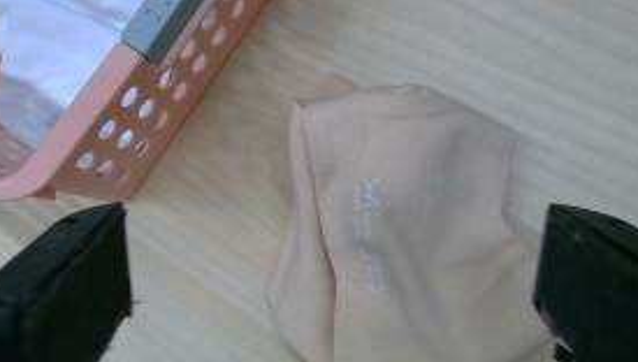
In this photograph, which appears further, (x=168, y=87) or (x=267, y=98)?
(x=267, y=98)

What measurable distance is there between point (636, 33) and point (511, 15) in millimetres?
52

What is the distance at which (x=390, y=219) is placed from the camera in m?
0.222

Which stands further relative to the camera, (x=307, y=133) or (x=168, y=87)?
(x=307, y=133)

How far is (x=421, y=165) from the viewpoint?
223mm

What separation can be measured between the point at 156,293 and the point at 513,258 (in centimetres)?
15.8

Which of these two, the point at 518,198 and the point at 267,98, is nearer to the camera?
the point at 518,198

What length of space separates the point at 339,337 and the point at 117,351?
0.339 feet

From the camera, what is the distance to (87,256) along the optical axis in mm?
75

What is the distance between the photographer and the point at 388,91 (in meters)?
0.230

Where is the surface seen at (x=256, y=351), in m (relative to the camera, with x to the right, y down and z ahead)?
(-0.028, 0.075, 0.217)

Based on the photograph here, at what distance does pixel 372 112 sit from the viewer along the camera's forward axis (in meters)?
0.229

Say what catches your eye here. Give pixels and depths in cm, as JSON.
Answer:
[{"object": "pink basket", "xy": [145, 117], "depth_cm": 20.3}, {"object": "peach sock", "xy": [393, 268], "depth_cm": 21.8}, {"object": "wooden table", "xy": [548, 47], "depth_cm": 22.9}]

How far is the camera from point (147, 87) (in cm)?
19.0

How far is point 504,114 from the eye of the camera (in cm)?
22.5

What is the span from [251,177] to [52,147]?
0.095 meters

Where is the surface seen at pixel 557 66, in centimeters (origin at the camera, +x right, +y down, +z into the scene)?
(10.3, -5.0, 22.7)

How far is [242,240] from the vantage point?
227mm
